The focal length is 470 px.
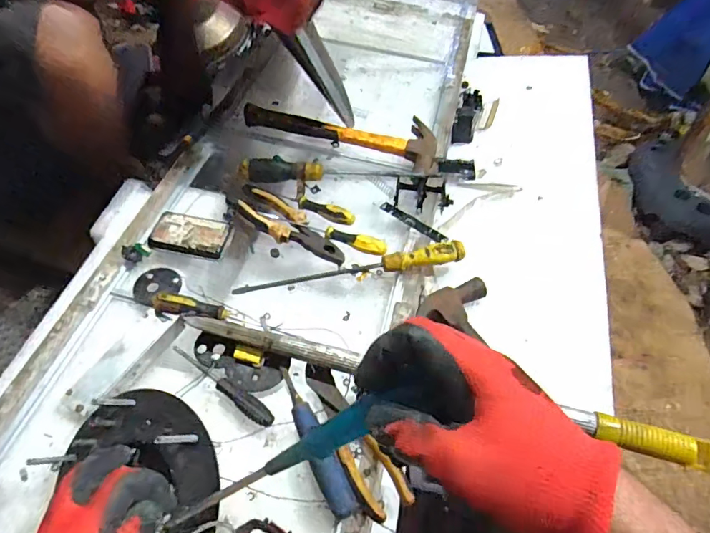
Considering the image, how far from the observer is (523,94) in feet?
2.853

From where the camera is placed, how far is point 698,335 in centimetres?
88.9

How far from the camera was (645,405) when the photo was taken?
809 millimetres

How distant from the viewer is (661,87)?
1396 mm

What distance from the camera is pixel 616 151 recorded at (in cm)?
124.0

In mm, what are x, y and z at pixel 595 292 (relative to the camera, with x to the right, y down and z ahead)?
(300, 33, 591)

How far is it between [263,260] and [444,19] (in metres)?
0.711

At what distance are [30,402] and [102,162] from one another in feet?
1.732

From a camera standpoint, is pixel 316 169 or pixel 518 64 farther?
pixel 518 64

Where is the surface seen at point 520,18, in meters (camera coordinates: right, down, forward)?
(0.554, -0.828, 1.586)

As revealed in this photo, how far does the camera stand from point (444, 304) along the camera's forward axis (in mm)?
572

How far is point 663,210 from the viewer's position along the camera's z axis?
43.64 inches

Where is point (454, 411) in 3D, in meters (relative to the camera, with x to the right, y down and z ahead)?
(0.053, 0.076, 0.249)

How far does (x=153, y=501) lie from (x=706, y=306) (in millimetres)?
1129

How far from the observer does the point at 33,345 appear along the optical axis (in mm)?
531

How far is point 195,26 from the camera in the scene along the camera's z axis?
1256 mm

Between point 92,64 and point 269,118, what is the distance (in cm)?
27.9

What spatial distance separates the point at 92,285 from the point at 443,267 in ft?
1.469

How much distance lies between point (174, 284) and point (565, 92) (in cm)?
74.3

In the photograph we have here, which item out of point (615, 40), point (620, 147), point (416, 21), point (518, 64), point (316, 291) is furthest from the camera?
point (615, 40)

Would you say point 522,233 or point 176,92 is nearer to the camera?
point 522,233

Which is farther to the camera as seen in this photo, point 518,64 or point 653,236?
point 653,236

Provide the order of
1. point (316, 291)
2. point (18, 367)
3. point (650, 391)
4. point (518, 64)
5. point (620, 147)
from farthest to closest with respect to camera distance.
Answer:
point (620, 147), point (518, 64), point (650, 391), point (316, 291), point (18, 367)
